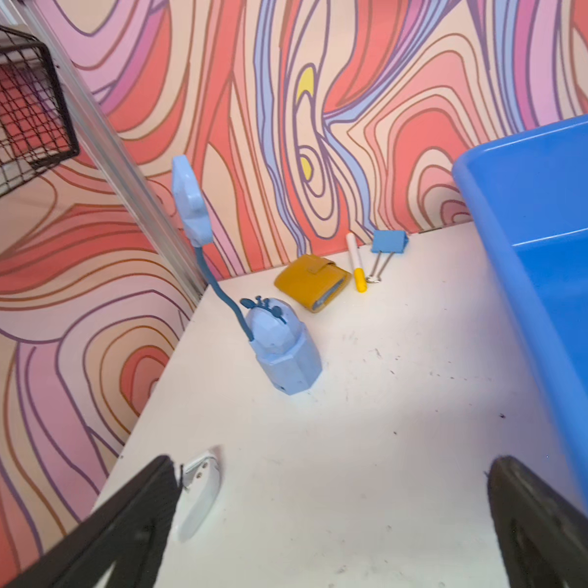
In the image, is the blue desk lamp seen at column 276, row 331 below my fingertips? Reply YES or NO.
NO
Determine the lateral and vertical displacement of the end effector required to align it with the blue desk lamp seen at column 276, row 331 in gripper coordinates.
5.3 centimetres left, then 8.9 centimetres down
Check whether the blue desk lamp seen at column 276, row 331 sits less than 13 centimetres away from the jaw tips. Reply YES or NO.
NO
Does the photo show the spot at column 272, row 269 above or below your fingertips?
above
